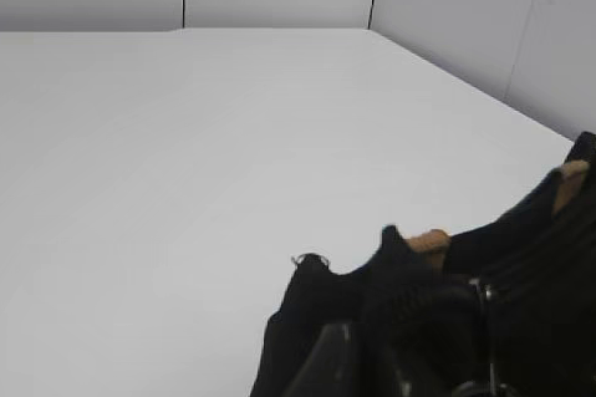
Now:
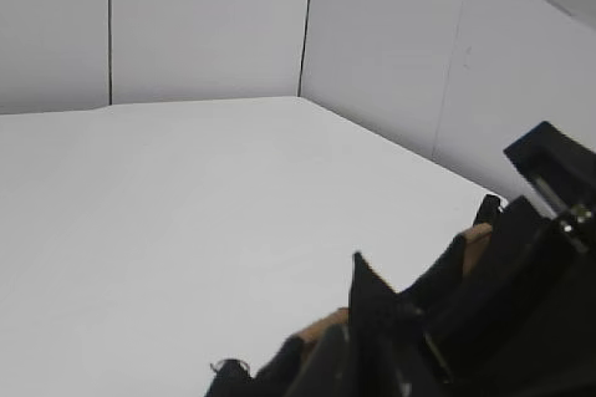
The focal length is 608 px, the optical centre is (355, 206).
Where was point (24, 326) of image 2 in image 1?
[107, 233]
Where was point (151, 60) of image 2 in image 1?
out of view
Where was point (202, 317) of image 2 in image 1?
[274, 239]
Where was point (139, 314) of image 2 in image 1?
[215, 230]
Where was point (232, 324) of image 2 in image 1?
[303, 247]
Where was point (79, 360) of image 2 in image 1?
[159, 268]
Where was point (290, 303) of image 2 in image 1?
[360, 232]
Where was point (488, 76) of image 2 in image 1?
[574, 14]
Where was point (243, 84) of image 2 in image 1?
[314, 13]
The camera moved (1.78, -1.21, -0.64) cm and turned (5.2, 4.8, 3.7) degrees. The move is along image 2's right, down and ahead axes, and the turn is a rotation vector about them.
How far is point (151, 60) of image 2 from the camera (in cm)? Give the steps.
Match in image 1: out of view, so can't triangulate
Estimated depth ≈ 91.4 cm
